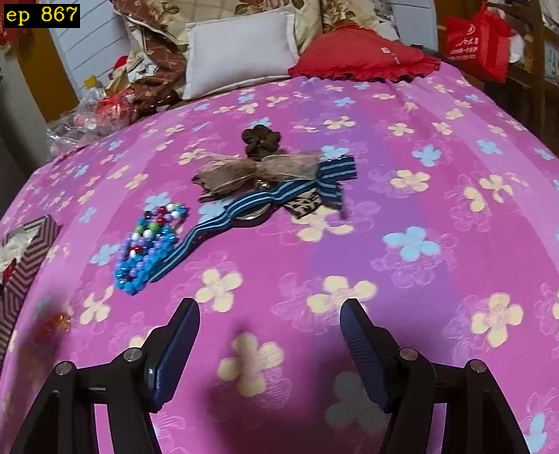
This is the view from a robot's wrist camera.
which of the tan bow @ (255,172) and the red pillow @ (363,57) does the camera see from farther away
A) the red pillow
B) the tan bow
A
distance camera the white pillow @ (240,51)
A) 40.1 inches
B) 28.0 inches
B
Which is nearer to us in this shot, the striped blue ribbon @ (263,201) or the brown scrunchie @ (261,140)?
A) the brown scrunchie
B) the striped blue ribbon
B
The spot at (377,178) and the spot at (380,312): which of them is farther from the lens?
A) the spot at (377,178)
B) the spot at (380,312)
A
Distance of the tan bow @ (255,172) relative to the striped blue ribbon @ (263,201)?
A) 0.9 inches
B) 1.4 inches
B
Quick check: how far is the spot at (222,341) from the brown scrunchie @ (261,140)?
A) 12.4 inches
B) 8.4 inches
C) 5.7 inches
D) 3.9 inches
B
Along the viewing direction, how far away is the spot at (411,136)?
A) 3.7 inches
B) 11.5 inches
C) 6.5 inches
B
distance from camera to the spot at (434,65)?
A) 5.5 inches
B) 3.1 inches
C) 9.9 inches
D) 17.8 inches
D
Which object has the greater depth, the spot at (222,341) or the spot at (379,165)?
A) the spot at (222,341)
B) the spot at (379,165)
B
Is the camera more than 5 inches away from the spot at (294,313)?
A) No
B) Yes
B
